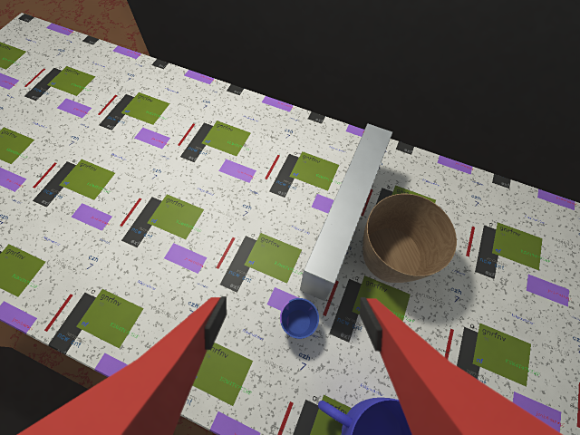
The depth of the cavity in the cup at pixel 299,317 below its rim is 3.6 centimeters.
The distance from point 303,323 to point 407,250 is 19.6 centimeters.
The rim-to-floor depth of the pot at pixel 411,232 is 8.7 centimeters.
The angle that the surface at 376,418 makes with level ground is 0 degrees.
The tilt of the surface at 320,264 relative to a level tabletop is 0 degrees.
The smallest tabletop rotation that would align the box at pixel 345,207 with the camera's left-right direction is 66 degrees.
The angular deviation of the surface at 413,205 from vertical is 6 degrees.
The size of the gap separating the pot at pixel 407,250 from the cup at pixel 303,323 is 9.7 centimeters.
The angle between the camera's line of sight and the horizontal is 65 degrees.
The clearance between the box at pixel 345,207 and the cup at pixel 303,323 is 1.7 centimeters.
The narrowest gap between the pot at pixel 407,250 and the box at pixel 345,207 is 1.1 centimeters.
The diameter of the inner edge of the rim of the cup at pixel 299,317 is 4.7 centimeters.
